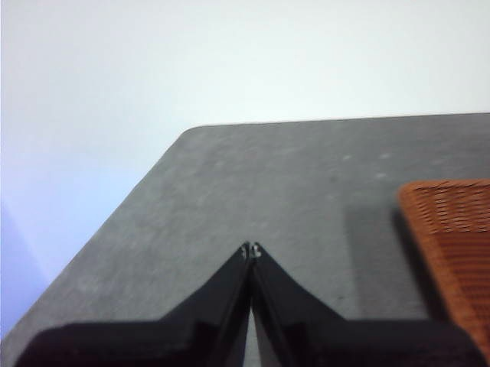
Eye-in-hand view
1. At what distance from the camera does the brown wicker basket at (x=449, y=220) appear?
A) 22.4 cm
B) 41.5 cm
B) 41.5 cm
